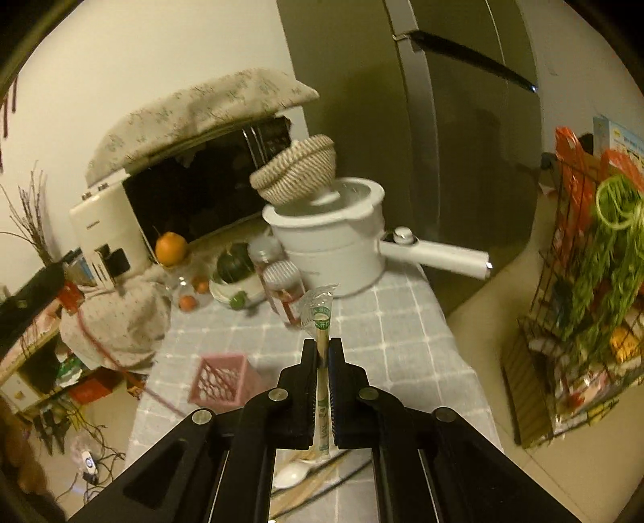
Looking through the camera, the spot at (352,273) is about 449 mm away.
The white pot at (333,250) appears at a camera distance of 408 mm.
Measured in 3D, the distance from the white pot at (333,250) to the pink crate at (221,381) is 275 mm.
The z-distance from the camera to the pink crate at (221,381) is 326 mm.
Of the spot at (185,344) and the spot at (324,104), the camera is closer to the spot at (185,344).
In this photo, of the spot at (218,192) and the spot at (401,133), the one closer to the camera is the spot at (401,133).
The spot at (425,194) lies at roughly 491 mm from the camera.
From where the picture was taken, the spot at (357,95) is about 505 mm away.
